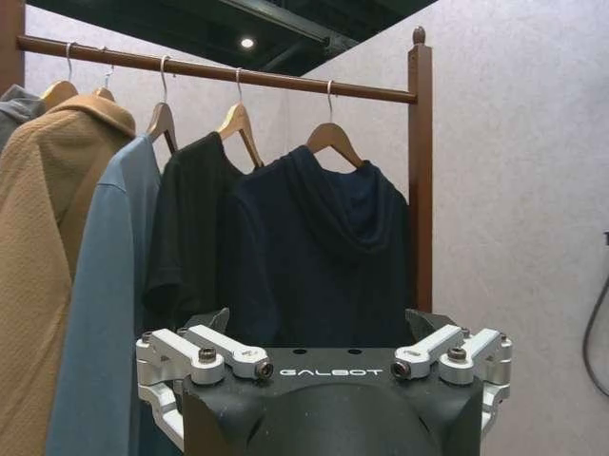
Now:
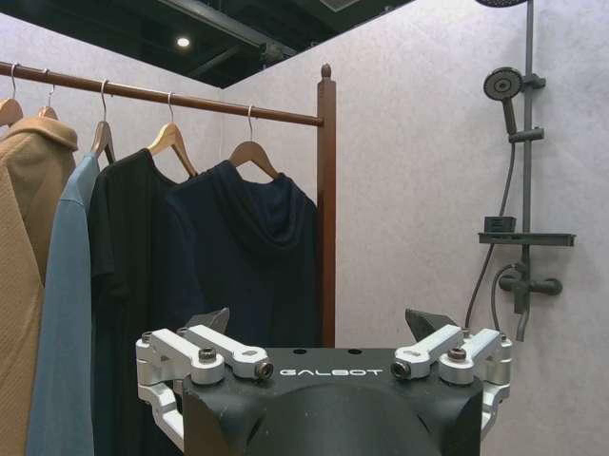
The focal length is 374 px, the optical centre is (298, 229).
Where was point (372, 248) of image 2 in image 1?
[458, 250]
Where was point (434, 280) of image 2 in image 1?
[538, 289]
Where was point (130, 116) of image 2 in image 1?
[197, 115]
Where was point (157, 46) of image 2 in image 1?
[222, 48]
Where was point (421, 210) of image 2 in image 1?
[520, 205]
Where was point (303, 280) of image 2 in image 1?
[392, 289]
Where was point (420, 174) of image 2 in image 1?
[518, 163]
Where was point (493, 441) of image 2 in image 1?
out of view
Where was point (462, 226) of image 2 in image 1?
[578, 224]
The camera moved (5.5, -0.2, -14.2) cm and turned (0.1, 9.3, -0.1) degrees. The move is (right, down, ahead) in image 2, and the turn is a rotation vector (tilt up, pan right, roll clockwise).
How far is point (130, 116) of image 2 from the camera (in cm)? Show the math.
Same point in image 1: (197, 115)
Lens distortion: small
Without the rotation = (197, 115) rotated by (-0.1, -9.3, 0.1) degrees = (129, 109)
Parallax in y = 109 − 116 = -7 px, too small to triangulate
Depth by eye ≈ 230.7 cm
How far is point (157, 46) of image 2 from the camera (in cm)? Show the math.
Same point in image 1: (222, 48)
Lens distortion: small
Without the rotation = (222, 48) rotated by (-0.1, -9.3, 0.1) degrees = (156, 40)
Parallax in y = 40 − 46 = -6 px, too small to triangulate
Depth by eye ≈ 535.9 cm
